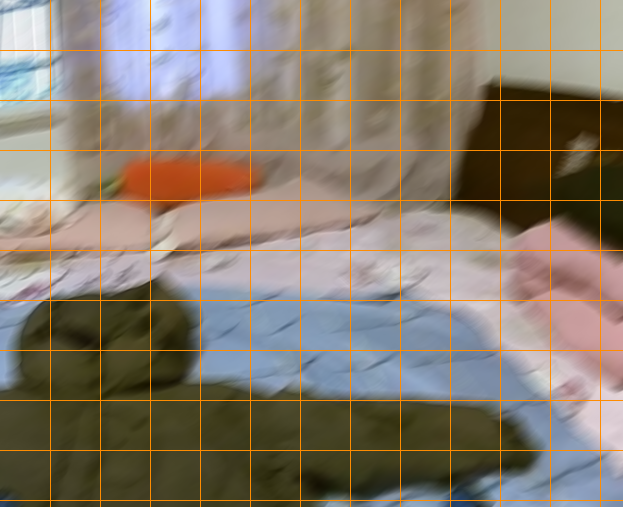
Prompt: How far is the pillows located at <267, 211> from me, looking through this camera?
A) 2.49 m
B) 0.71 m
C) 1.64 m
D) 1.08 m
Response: C) 1.64 m

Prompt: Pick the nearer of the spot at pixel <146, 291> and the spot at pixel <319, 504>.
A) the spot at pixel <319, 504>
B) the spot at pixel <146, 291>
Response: A) the spot at pixel <319, 504>

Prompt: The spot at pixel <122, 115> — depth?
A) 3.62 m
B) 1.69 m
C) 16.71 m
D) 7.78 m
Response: B) 1.69 m

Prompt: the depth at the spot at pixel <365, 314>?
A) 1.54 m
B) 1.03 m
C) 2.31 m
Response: B) 1.03 m

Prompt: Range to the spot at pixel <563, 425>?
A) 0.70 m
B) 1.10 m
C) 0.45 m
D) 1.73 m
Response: A) 0.70 m

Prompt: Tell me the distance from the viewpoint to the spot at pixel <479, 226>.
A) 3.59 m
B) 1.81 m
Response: B) 1.81 m

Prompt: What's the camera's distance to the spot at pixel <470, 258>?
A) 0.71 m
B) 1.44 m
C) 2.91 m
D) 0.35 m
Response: B) 1.44 m

